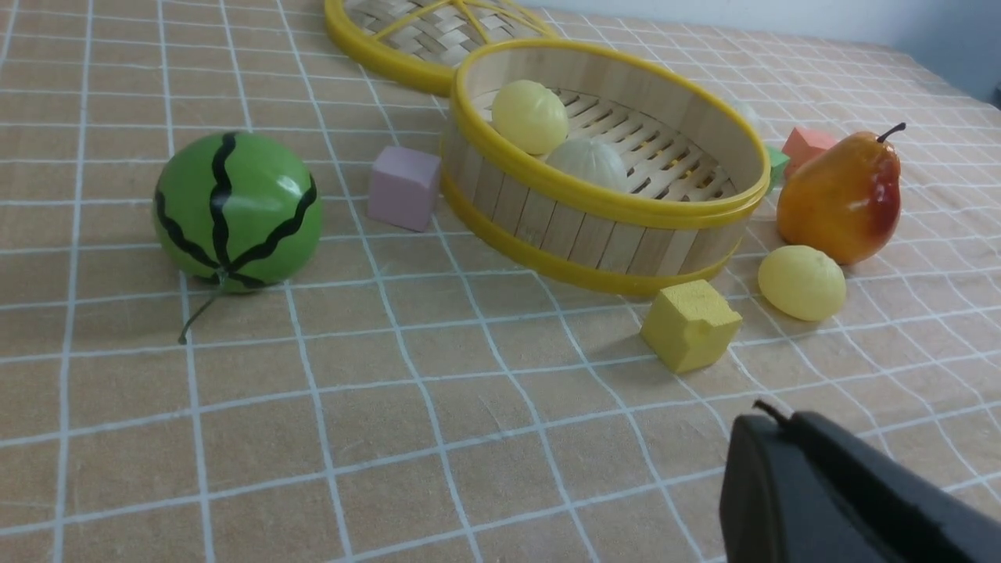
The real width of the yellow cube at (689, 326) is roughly 5.2 centimeters.
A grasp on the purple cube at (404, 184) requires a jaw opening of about 4.0 centimeters.
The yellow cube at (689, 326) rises 3.7 centimeters from the tabletop.
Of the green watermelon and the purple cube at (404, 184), the green watermelon is taller.
